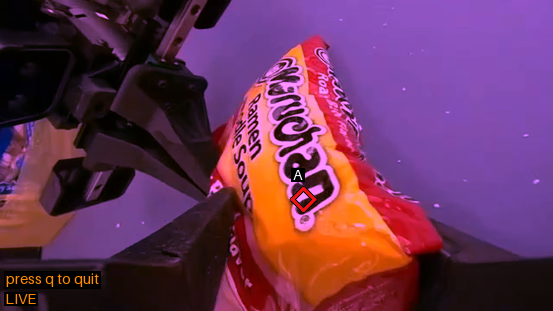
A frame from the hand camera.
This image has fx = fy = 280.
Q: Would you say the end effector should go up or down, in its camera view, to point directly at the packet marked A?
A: Up.
